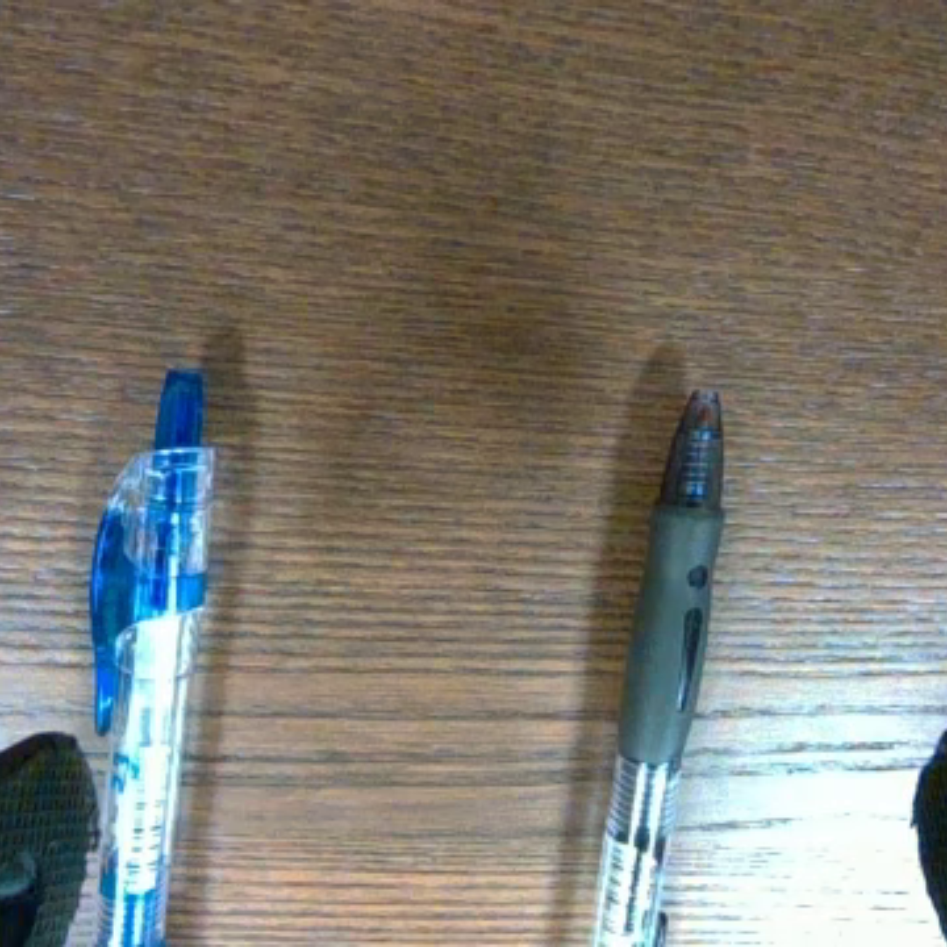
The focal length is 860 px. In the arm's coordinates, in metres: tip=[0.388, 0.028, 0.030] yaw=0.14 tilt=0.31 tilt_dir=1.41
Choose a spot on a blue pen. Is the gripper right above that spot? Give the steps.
Blue pen: pixel (153, 535)
Spot straight below the gripper: (490, 649)
Error right in the image ≈ -0.048 m
Error up in the image ≈ 0.021 m
Image right, in the arm's axes = (cos(yaw), sin(yaw)) = (cos(0.14), sin(0.14)) = (0.990, 0.140)
Image up, in the arm's axes = (-sin(yaw), cos(yaw)) = (-0.140, 0.990)
Move = error right · image right + error up · image up = -0.048 · (0.990, 0.140) + 0.021 · (-0.140, 0.990) = (-0.050, 0.014) m
Target = tip + move = (0.388, 0.028) + (-0.050, 0.014) = (0.338, 0.042) m
Distance to move = √((-0.050)² + 0.014²) = 0.052 m
Lined up (within 0.02 m)? 0.052 ≥ 0.02, so no
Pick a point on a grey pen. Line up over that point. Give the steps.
Grey pen: pixel (672, 608)
Spot straight below the gripper: (490, 649)
Error right in the image ≈ 0.026 m
Error up in the image ≈ 0.010 m
Image right, in the arm's axes = (cos(yaw), sin(yaw)) = (cos(0.14), sin(0.14)) = (0.990, 0.140)
Image up, in the arm's axes = (-sin(yaw), cos(yaw)) = (-0.140, 0.990)
Move = error right · image right + error up · image up = 0.026 · (0.990, 0.140) + 0.010 · (-0.140, 0.990) = (0.024, 0.014) m
Target = tip + move = (0.388, 0.028) + (0.024, 0.014) = (0.412, 0.042) m
Distance to move = √(0.024² + 0.014²) = 0.028 m
Lined up before the move (within 0.02 m)? 0.028 ≥ 0.02, so no
